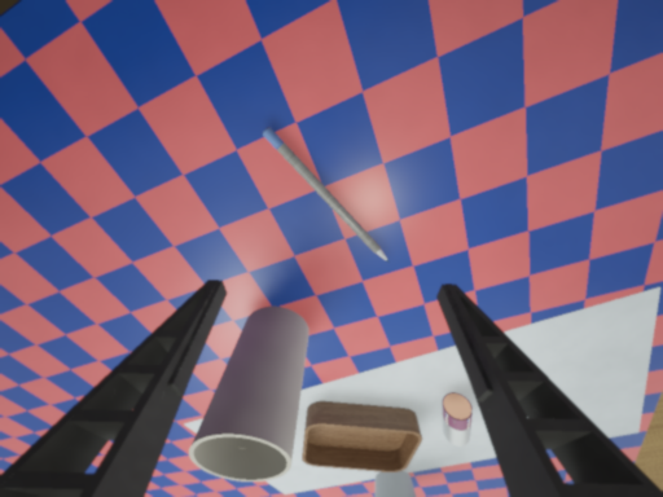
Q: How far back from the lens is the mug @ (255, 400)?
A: Roughly 17.1 centimetres from the viewpoint.
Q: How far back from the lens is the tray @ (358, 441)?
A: Roughly 37.4 centimetres from the viewpoint.
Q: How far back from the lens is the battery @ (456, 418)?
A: Roughly 28.8 centimetres from the viewpoint.
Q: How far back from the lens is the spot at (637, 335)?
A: Roughly 25.9 centimetres from the viewpoint.
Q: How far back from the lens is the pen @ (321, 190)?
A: Roughly 18.5 centimetres from the viewpoint.
